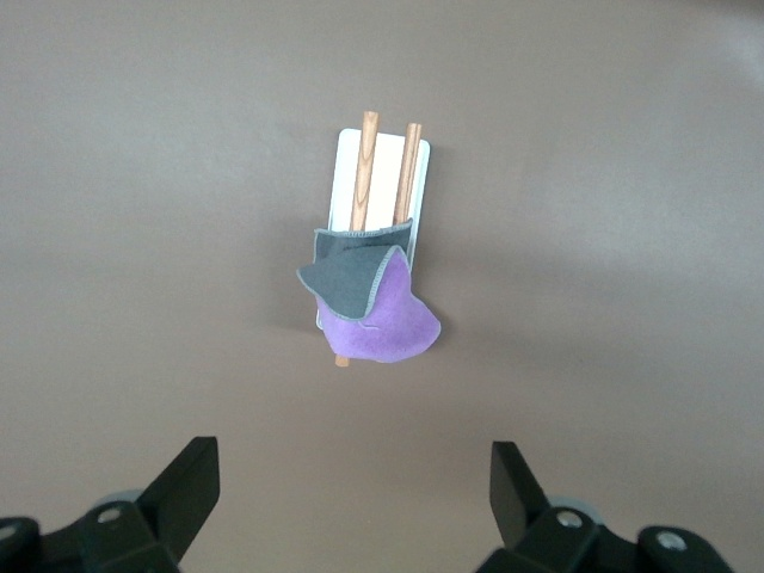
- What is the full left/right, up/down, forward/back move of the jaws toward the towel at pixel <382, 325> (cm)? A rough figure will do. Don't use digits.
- One centimetre right, zero centimetres up, twenty-nine centimetres forward.
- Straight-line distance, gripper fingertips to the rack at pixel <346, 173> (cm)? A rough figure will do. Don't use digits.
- Forty-three centimetres.
